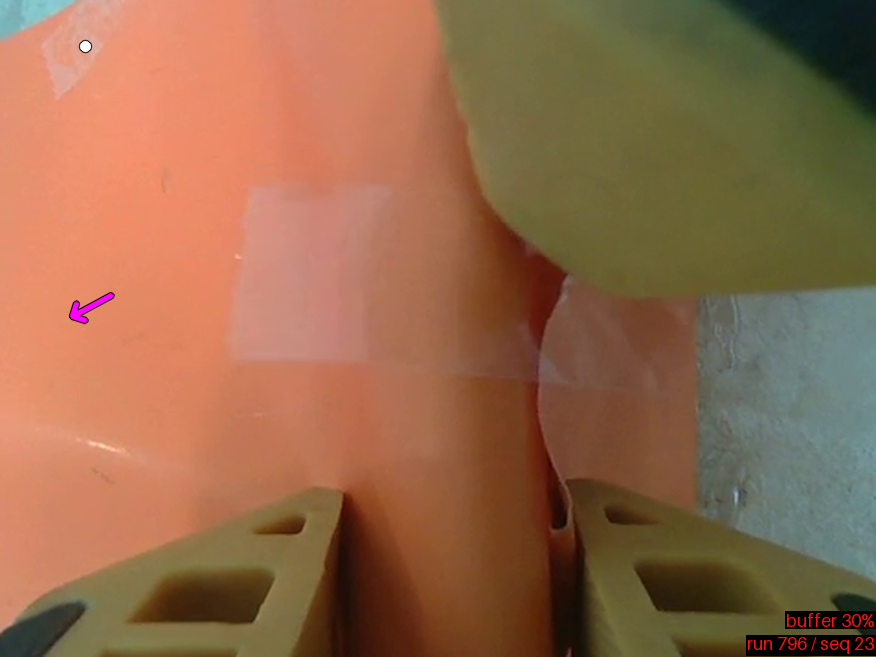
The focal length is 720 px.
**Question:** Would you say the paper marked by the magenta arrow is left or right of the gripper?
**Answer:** left

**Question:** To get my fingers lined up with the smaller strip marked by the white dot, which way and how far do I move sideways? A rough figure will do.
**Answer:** left: 0.07 meters

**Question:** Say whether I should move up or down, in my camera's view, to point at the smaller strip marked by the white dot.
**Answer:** up

